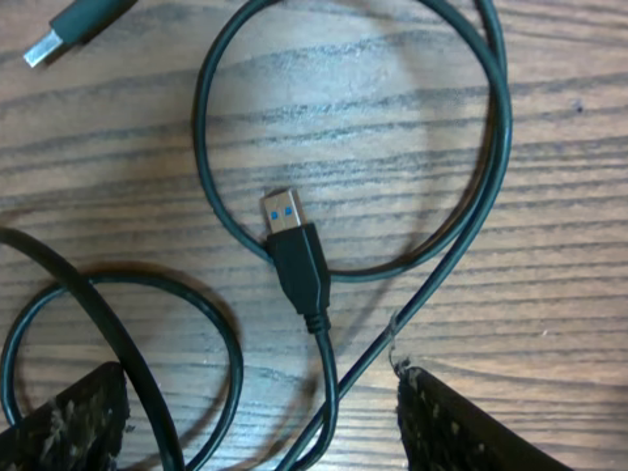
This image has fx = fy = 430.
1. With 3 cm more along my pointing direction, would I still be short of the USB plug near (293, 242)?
yes
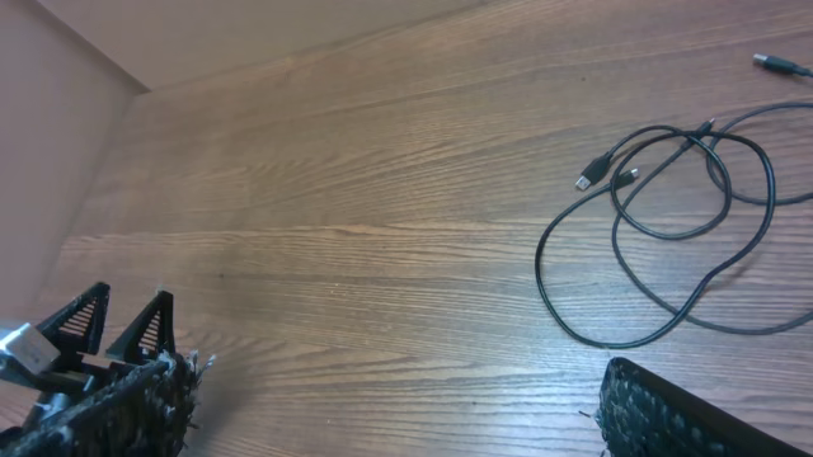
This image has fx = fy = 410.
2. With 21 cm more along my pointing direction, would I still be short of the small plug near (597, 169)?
yes
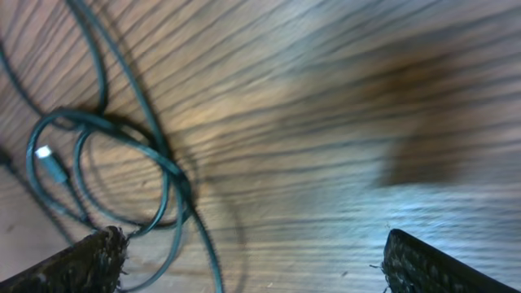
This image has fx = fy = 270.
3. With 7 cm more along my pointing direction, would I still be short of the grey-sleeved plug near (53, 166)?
yes
